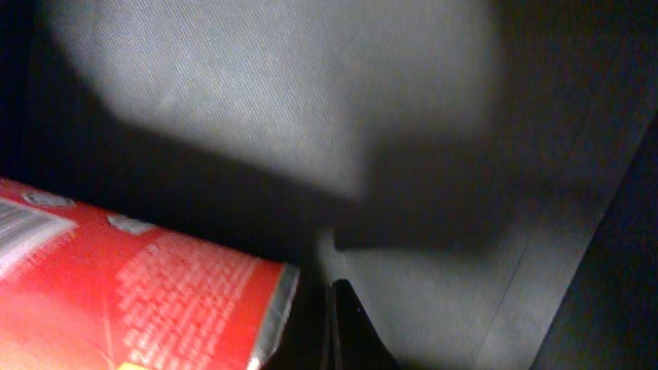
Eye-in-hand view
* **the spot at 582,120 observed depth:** 10.2cm
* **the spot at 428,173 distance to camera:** 10.8cm
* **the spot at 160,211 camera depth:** 11.4cm
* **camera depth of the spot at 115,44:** 10.5cm
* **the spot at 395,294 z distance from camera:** 11.6cm
